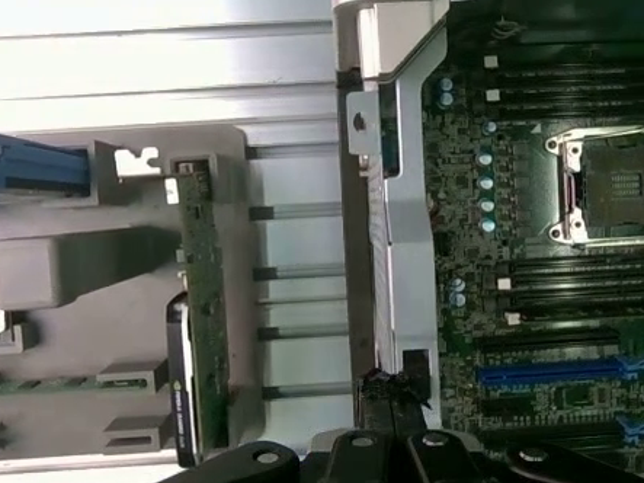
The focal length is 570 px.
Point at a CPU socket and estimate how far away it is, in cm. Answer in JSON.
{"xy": [621, 173], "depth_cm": 36.1}
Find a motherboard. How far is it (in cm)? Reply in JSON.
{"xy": [628, 205], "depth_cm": 36.2}
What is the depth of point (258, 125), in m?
0.374
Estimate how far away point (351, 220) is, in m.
0.361
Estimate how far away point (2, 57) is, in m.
0.369
